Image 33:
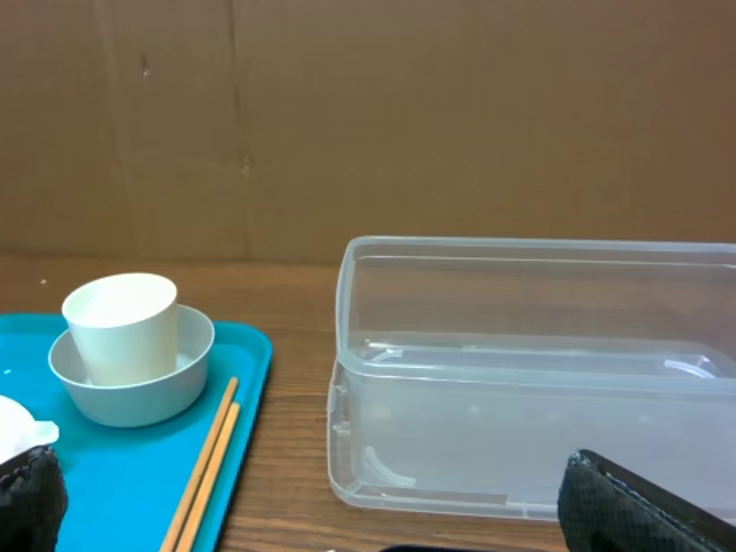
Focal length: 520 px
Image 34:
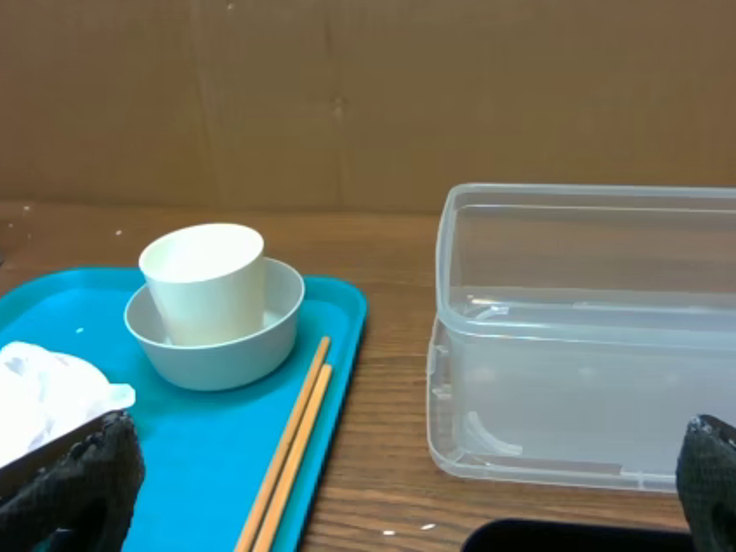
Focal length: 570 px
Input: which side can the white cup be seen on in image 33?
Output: left
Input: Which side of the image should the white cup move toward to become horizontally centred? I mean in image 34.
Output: right
